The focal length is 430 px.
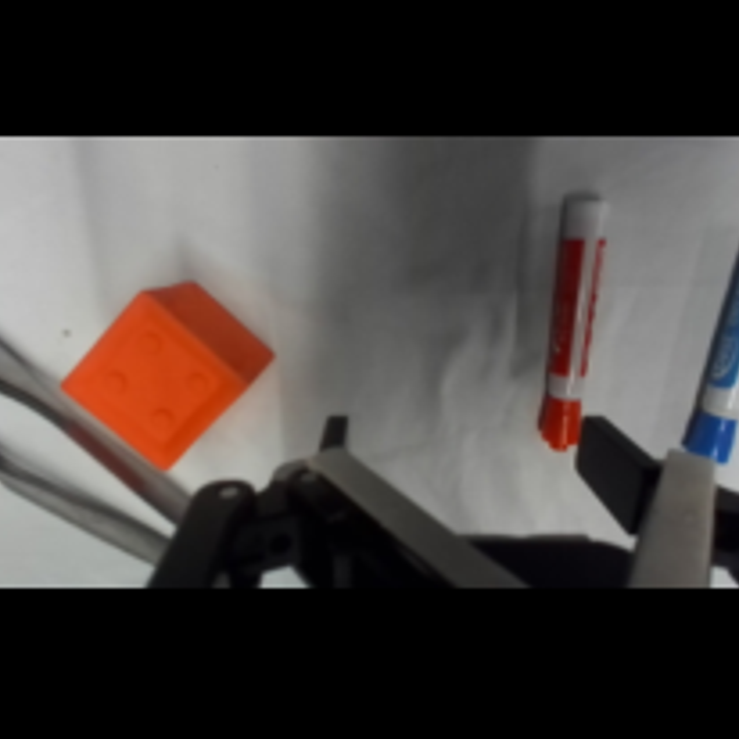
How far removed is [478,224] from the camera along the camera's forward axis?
0.216 meters

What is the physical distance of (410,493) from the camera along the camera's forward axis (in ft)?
0.832

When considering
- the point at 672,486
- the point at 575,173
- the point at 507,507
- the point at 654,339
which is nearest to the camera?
the point at 672,486

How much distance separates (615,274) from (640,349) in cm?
4.4

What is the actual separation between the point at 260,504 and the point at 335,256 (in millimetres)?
147

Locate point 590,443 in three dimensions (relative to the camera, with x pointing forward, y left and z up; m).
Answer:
(0.138, -0.071, -0.024)

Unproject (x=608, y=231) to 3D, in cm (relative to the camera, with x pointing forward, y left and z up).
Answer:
(21.6, -12.0, 7.0)

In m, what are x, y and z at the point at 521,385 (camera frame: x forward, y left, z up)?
(0.237, -0.084, -0.009)

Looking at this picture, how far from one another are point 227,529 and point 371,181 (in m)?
0.176

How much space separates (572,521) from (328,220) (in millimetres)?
223

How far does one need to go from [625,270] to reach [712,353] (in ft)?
0.227

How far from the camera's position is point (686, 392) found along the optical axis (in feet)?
0.781

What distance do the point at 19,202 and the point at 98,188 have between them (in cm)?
4.0

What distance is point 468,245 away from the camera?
0.218 m

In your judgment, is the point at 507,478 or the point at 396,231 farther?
the point at 507,478

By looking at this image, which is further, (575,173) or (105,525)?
(105,525)

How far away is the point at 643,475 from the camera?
0.368 feet

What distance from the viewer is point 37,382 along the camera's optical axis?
235mm

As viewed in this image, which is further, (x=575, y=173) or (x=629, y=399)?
(x=629, y=399)

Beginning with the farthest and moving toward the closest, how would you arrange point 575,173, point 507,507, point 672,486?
1. point 507,507
2. point 575,173
3. point 672,486

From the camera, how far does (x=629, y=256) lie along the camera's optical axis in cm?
21.9

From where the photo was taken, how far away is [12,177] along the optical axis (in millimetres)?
211

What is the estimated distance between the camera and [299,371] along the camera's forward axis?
23.5 cm
